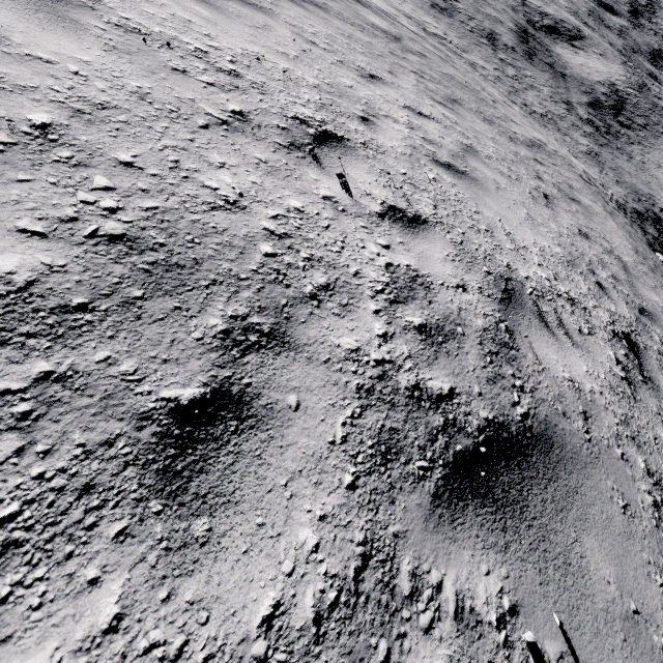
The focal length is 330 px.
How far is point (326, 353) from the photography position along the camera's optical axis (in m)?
1.50

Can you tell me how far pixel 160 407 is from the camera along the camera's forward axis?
1.06 m

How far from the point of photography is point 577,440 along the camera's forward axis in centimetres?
211

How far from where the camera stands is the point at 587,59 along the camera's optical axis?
5659cm

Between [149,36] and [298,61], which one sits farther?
[298,61]

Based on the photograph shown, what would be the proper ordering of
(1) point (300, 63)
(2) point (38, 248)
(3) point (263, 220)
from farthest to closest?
(1) point (300, 63) > (3) point (263, 220) > (2) point (38, 248)

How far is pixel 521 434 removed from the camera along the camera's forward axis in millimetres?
1842

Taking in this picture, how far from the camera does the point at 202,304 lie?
1.34m

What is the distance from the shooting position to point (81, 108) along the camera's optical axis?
165cm

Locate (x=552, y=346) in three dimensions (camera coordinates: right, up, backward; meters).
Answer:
(1.81, -0.12, -2.72)

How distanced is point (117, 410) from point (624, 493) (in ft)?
9.18

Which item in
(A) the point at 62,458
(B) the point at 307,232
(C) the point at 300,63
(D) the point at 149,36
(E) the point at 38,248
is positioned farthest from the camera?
(C) the point at 300,63

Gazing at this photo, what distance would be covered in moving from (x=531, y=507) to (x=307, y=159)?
8.62ft

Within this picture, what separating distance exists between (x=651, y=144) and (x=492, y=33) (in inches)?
1185

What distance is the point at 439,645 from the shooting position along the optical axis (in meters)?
1.06

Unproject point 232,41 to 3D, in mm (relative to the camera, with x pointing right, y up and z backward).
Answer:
(-1043, 3054, -3496)

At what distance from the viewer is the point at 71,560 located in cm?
79

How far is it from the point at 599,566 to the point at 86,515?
2180 mm

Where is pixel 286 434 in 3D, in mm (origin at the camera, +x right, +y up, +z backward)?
(-164, -374, -1203)

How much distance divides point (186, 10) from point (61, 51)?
7.83ft

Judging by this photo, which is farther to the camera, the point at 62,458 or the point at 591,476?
the point at 591,476

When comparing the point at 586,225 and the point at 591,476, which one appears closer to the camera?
the point at 591,476

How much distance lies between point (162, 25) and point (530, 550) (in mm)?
4473
